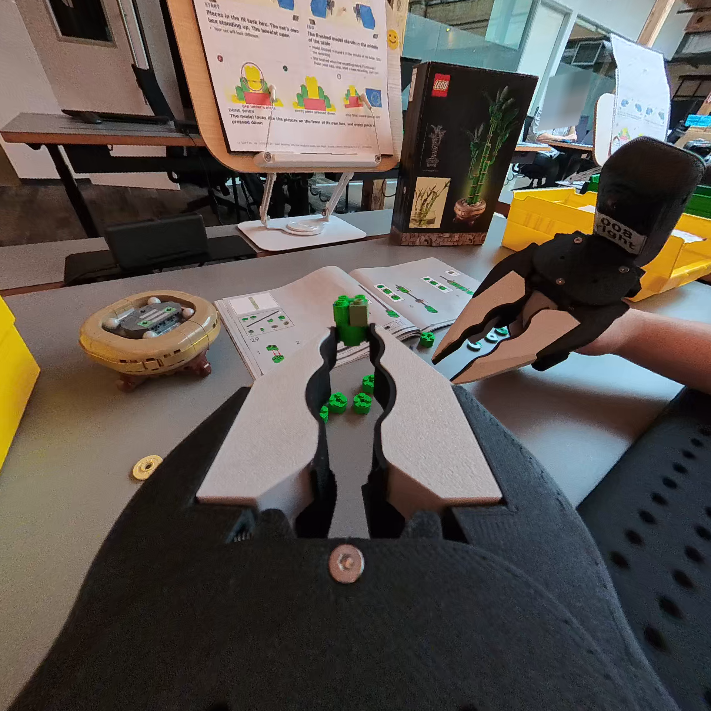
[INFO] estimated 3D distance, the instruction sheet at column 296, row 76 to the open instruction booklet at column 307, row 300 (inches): 12.8
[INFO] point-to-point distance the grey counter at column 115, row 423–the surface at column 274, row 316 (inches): 7.4
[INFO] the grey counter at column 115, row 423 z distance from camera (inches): 9.2
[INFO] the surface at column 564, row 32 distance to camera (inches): 193.4
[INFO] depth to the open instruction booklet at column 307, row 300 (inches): 15.5
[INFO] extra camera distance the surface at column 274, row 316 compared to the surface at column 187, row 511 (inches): 11.9
